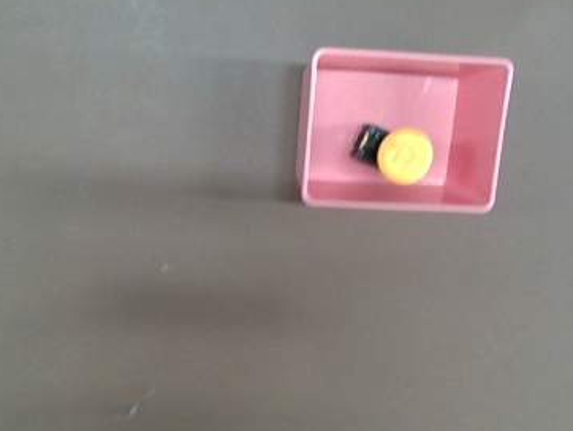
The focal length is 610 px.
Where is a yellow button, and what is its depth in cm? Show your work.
Location: (406, 149)
Edges: (392, 181), (417, 130)
Apparent span = √((417 − 392)² + (181 − 130)²) = 57 px
Real span ≈ 3.9 cm
Depth = focal length × real span / apparent span = 610 × 3.9 / 57 = 41.7 cm
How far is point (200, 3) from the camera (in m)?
0.475
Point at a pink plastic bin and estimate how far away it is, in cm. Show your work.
Location: (451, 97)
Edges: (299, 125), (501, 137)
Apparent span = √((501 − 299)² + (137 − 125)²) = 202 px
Real span ≈ 15.0 cm
Depth = focal length × real span / apparent span = 610 × 15.0 / 202 = 45.3 cm
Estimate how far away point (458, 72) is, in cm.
47.7
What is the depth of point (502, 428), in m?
0.574
